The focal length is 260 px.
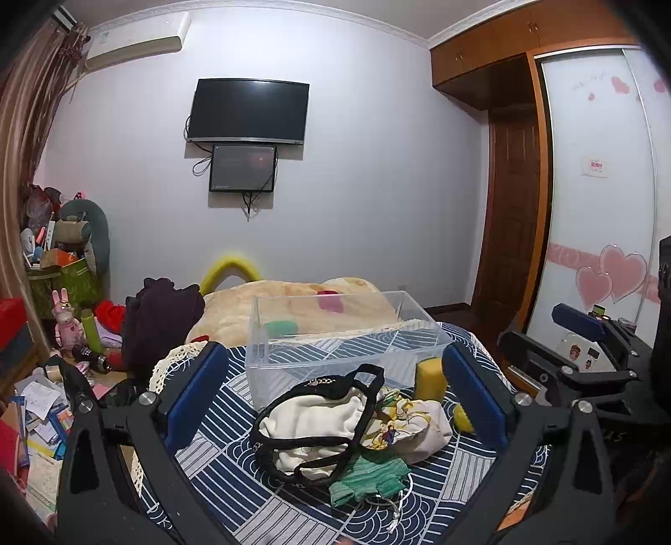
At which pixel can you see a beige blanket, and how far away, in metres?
[294,306], 0.402 metres

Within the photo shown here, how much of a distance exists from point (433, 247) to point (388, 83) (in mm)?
1410

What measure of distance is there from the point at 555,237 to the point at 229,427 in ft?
5.063

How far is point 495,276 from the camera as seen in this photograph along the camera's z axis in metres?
2.037

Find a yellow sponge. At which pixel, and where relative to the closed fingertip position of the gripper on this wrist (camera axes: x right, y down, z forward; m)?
[430,380], offset (0.109, 0.089, 0.132)

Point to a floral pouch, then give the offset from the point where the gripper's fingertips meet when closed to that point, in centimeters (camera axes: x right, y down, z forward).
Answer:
(411,428), offset (7.2, 11.3, 7.3)

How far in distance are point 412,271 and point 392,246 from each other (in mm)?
307

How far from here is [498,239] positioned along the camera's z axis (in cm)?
199.4

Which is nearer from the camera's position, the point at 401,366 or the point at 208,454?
the point at 208,454

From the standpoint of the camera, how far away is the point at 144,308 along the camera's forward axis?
0.635m

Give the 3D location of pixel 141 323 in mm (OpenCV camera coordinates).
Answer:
(-587, 158, 609)

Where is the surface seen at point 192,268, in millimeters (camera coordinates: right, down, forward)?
(-924, -16, 1481)

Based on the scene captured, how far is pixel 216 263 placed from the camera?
152.9cm

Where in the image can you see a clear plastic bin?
[336,336]

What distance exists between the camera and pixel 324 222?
67.26 inches

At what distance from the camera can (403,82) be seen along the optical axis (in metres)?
1.601

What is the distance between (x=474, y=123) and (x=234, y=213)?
2.274 m

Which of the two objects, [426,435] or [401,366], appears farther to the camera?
[401,366]

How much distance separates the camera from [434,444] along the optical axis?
20.8 cm

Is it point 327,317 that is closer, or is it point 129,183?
point 327,317

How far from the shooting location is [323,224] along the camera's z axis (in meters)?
1.710

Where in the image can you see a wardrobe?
[596, 189]
